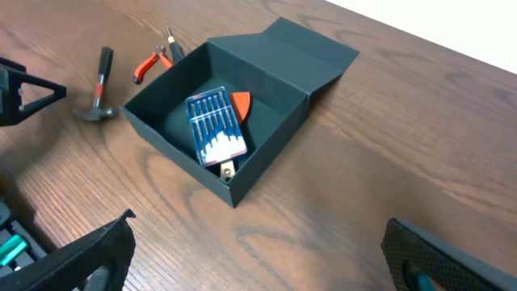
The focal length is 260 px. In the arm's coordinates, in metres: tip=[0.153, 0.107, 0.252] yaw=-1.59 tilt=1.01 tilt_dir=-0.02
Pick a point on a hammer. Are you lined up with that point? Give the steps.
Hammer: at (98, 113)
Spot straight below the gripper: below the picture
Offset right in the picture ≈ -0.267 m
Offset up in the picture ≈ 0.257 m
Picture right, in the arm's axes = (cos(yaw), sin(yaw)) = (cos(-1.59), sin(-1.59)) = (-0.019, -1.000)
Picture up, in the arm's axes = (-sin(yaw), cos(yaw)) = (1.000, -0.019)
Move = offset right × picture right + offset up × picture up = -0.267 × (-0.019, -1.000) + 0.257 × (1.000, -0.019) = (0.262, 0.262) m
New position = tip + move = (0.153, 0.107) + (0.262, 0.262) = (0.415, 0.369) m
Length of the move = √(0.262² + 0.262²) = 0.371 m
Lined up (within 0.02 m)? 0.371 ≥ 0.02, so no
